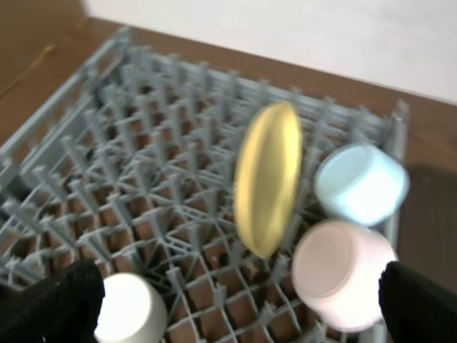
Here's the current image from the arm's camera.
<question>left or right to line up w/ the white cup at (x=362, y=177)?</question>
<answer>I'm going with right.</answer>
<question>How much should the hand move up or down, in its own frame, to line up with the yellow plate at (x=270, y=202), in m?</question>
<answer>Shift 0.162 m down.</answer>
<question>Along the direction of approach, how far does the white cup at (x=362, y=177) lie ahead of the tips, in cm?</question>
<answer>26.9 cm.</answer>
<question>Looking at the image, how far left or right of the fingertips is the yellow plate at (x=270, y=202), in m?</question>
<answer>That's 0.039 m to the right.</answer>
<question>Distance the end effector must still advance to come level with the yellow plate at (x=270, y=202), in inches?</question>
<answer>I'd say 11.2 in.</answer>
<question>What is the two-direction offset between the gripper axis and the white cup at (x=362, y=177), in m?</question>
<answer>It's 0.144 m to the right and 0.116 m down.</answer>
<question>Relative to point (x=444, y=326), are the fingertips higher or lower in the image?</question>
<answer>The fingertips are higher in the image.</answer>
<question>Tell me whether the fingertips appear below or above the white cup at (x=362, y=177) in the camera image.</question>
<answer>In the camera image, the fingertips are below the white cup at (x=362, y=177).</answer>
